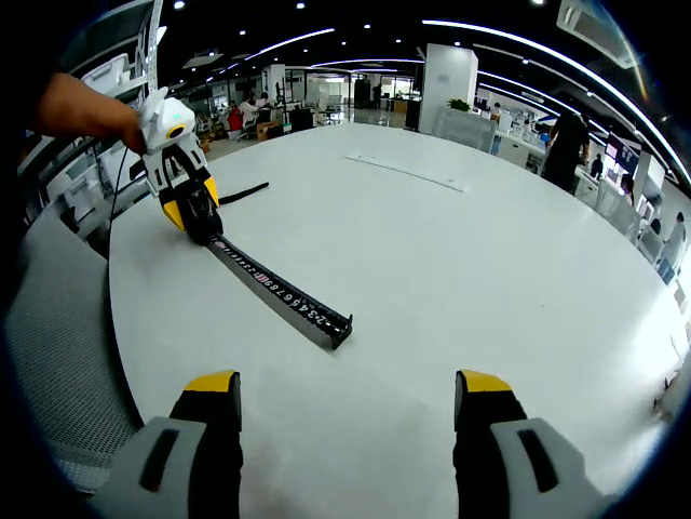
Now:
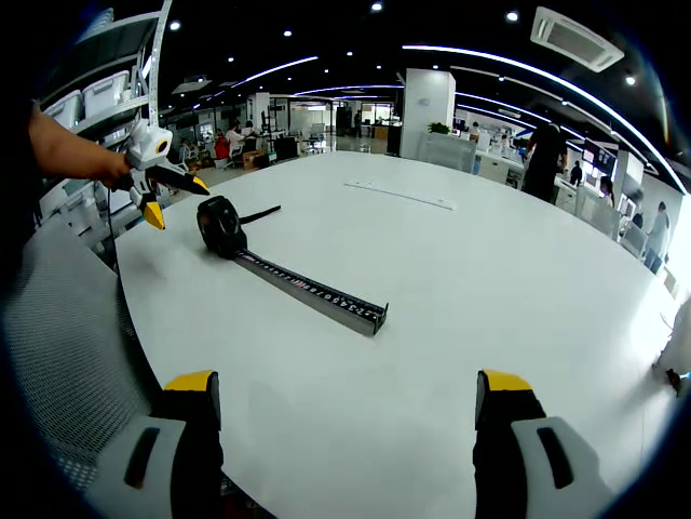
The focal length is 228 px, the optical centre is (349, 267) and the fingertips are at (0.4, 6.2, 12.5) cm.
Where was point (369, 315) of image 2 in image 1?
[330, 326]
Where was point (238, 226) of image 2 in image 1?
[212, 209]
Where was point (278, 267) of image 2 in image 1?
[245, 257]
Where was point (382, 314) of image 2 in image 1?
[346, 326]
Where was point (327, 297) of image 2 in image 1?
[287, 298]
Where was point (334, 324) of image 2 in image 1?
[293, 332]
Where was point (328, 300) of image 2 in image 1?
[288, 301]
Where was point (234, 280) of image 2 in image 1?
[205, 270]
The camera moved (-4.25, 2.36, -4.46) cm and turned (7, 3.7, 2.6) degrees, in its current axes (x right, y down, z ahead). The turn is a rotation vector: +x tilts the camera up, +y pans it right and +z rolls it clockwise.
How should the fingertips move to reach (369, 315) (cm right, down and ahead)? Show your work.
Match in image 1: (330, 326)
Lens distortion: small
Without the rotation = (330, 326) rotated by (-7, -3.7, -2.6) degrees = (317, 359)
Disparity in x = 317 − 369 = -52 px
Pixels from centre = 317 − 349 = -32 px
Depth = (focal length × move right − pixels from centre × move ahead) / disparity = (228 × (-4.25) − (-32) × (-4.46)) / (-52) = (-969 − 142.72) / (-52) = -1111.72 / (-52) = 21.4 cm
Right of the camera = (x − centre x) × depth / focal length = (369 − 349) × 21.4 / 228 = 1.9 cm
Down from the camera = (y − centre y) × depth / focal length = (315 − 267) × 21.4 / 228 = 4.5 cm
Offset = (right, down, depth) − fingertips = (1.9, 4.5, 21.4) − (0.4, 6.2, 12.5) = (1.5, -1.7, 8.9) cm
Would the fingertips close on that exact spot? no
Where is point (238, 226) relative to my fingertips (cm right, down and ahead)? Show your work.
Match in image 1: (212, 209)
Lens distortion: too large to triangulate
Estimated depth ≈ 30.0 cm
Right of the camera ≈ -16.2 cm
Down from the camera ≈ -5.9 cm
Offset = (right, down, depth) − fingertips = (-16.2, -5.9, 30.0) − (0.4, 6.2, 12.5) = (-16.6, -12.1, 17.5) cm
Would the fingertips close on that exact spot? no
